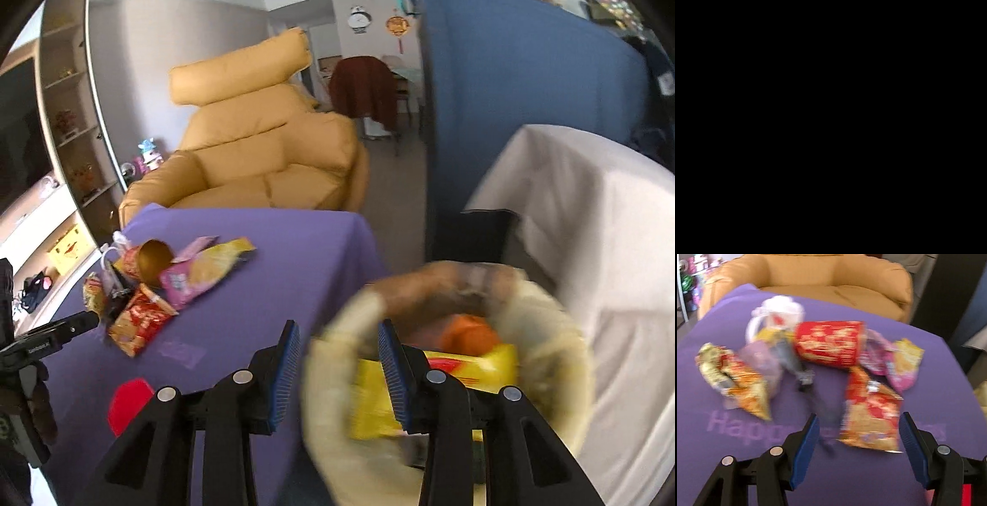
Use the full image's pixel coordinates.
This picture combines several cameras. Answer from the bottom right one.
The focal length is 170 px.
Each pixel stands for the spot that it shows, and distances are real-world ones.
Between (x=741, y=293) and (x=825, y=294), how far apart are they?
0.306 meters

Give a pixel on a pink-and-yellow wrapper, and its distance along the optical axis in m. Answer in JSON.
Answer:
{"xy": [897, 362], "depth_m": 0.240}

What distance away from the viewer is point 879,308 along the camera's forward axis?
505 mm

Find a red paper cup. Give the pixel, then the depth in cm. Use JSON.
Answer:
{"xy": [829, 346], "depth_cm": 19.3}

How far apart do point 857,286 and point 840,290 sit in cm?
7.5

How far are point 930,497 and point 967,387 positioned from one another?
231mm

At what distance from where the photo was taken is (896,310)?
1.671 ft

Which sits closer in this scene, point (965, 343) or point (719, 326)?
point (719, 326)

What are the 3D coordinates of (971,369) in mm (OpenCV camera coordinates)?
(588, -40, 564)

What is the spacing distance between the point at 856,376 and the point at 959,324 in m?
0.538

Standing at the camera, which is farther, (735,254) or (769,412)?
(735,254)

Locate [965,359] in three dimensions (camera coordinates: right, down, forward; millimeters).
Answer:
(537, -82, 553)

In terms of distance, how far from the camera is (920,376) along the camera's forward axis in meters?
0.254

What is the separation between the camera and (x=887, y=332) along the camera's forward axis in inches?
12.97

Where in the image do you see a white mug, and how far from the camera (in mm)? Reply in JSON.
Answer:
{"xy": [781, 314], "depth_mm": 208}

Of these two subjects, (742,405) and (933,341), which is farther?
(933,341)

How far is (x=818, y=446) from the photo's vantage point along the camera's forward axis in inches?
6.33

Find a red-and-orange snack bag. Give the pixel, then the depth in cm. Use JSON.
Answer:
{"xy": [871, 413], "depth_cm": 16.6}

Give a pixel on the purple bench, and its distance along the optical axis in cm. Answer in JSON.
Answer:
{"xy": [719, 450], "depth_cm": 13.5}

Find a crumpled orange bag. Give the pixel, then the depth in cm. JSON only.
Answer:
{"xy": [733, 376], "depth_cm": 16.2}

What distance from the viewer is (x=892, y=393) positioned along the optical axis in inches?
7.96

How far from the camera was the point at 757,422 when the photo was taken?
0.539 ft
